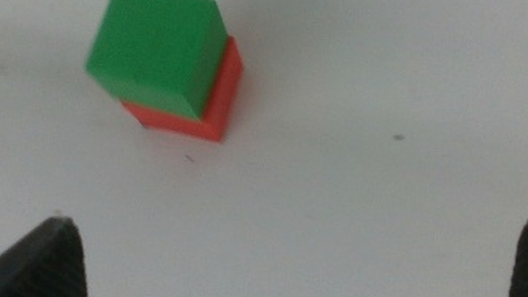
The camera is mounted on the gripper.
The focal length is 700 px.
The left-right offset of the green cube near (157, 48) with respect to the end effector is 5.2 cm left.
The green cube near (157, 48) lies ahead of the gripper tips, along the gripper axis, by 21.1 cm.
